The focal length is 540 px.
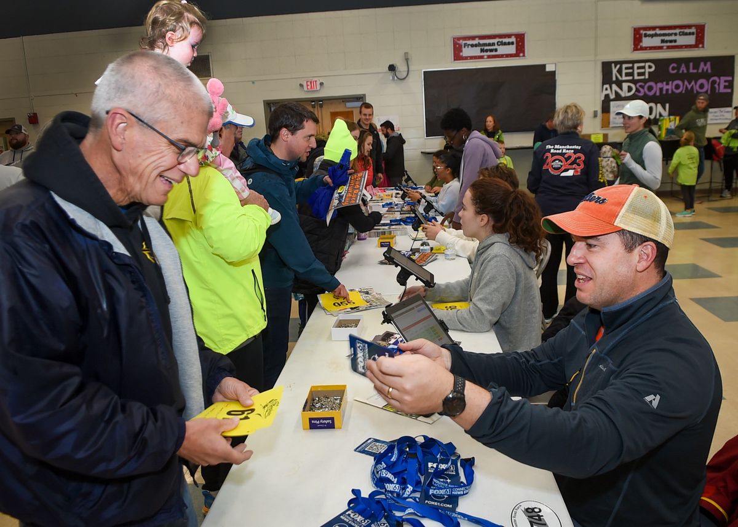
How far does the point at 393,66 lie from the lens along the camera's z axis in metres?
9.77

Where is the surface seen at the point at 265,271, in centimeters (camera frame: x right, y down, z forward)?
(-53, 4, 278)

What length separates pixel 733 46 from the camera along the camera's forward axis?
9695 mm

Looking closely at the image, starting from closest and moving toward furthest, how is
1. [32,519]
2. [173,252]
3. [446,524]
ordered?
[32,519], [446,524], [173,252]

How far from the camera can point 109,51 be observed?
32.7 ft

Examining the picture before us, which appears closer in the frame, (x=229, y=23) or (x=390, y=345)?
(x=390, y=345)

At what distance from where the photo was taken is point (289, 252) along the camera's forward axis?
8.79ft

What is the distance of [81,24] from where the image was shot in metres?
8.98

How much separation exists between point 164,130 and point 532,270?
1.88 meters

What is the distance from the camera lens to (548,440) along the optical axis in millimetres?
1100

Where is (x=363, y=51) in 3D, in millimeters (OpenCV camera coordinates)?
(-95, -3869, 9812)

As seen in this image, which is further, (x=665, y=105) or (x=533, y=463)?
(x=665, y=105)

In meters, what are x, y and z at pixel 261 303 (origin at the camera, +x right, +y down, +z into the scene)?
(-0.44, 0.17, 2.21)

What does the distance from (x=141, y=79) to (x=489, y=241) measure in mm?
1765

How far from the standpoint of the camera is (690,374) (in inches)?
46.6

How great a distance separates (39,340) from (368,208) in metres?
4.99

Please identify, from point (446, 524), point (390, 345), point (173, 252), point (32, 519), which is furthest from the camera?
point (390, 345)

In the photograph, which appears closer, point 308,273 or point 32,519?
point 32,519

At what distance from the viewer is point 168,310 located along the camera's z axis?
4.42 feet

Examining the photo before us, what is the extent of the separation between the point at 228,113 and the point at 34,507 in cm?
181

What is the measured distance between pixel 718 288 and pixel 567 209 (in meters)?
1.81

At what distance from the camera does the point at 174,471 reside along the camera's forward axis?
3.71 ft

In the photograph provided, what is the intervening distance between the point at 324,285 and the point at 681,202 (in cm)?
888
